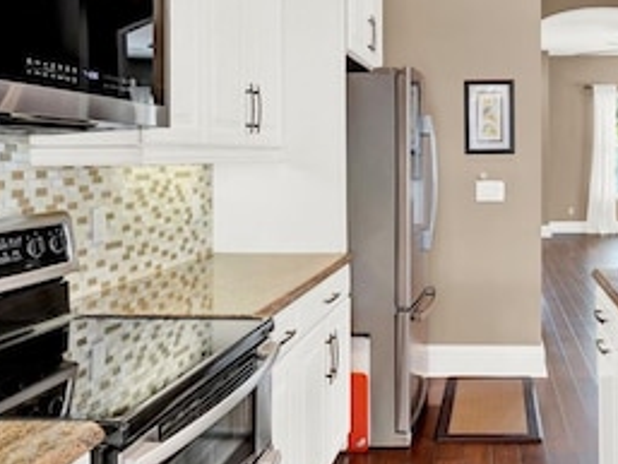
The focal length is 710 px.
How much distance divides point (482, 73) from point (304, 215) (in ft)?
5.23

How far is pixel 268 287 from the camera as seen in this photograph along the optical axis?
2415mm

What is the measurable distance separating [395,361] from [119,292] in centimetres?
132

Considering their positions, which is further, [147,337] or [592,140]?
[592,140]

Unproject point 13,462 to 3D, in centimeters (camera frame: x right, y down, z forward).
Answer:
(-38, 31, 114)

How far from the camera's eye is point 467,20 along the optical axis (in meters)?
4.04

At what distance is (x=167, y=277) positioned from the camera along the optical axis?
8.81 ft

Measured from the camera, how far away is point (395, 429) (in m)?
3.30

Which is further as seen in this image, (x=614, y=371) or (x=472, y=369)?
(x=472, y=369)

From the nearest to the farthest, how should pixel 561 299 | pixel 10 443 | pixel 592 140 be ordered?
1. pixel 10 443
2. pixel 561 299
3. pixel 592 140

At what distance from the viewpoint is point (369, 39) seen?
12.0 ft

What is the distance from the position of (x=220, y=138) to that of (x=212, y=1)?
45 cm

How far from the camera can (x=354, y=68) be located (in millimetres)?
3670

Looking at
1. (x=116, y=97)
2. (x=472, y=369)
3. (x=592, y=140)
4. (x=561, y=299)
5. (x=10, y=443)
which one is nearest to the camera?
(x=10, y=443)

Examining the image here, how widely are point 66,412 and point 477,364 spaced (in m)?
3.14

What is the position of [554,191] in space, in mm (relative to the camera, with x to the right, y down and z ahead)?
(3936, -633, 10954)

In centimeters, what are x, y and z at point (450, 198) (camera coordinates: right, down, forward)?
(85, -20, 418)

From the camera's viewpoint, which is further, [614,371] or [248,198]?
[248,198]

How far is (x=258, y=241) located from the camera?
128 inches

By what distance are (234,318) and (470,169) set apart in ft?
8.27

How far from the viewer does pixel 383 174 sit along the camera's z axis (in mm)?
3156

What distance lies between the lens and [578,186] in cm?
1094

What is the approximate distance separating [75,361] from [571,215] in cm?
1044
